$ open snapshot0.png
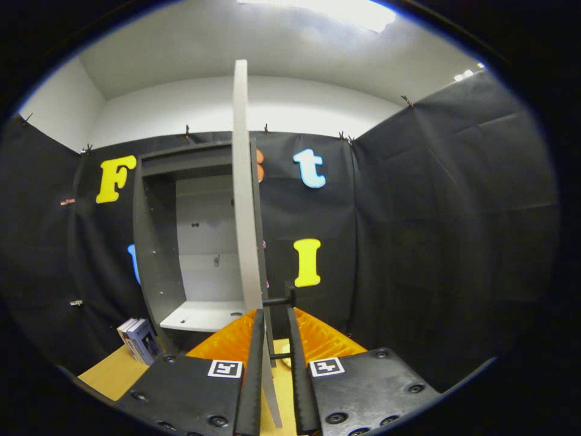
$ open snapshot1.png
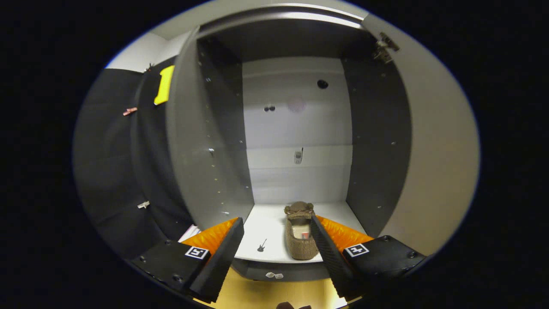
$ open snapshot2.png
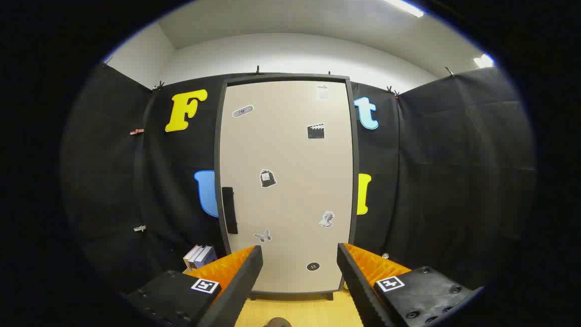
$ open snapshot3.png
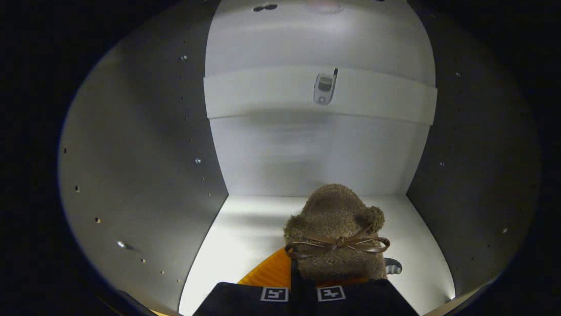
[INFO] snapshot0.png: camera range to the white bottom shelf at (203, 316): 53.9 centimetres
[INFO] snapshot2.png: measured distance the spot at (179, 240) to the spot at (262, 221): 83.6 centimetres
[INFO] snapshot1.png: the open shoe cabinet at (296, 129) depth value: 40.6 centimetres
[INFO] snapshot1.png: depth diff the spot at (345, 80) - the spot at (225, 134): 5.0 centimetres
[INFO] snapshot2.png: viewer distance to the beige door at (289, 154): 40.1 centimetres
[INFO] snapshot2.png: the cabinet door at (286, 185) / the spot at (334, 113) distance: 24.6 centimetres
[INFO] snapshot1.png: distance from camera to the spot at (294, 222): 31.4 centimetres
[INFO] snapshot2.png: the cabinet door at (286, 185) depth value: 39.7 centimetres
